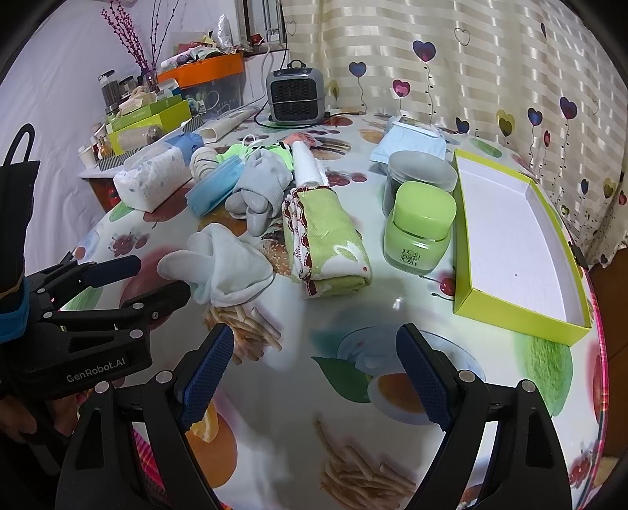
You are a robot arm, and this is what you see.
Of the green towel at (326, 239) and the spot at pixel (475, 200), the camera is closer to the green towel at (326, 239).
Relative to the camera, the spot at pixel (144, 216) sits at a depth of 11.1 inches.
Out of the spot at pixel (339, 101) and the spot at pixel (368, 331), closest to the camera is the spot at pixel (368, 331).
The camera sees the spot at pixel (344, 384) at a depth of 5.4 inches.
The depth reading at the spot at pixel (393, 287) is 7.3 inches.
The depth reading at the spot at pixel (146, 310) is 4.5 inches.
